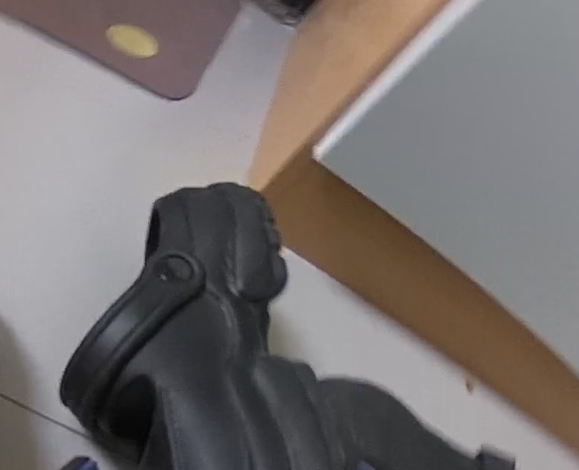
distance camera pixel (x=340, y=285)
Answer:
41.1 cm
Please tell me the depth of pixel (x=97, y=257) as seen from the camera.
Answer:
27.9 cm
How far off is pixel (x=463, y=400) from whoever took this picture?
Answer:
42.6 cm
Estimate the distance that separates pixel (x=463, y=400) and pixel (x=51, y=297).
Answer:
33.3 cm
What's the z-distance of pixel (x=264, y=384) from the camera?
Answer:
20.2 cm
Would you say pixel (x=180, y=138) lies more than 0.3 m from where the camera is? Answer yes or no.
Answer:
yes
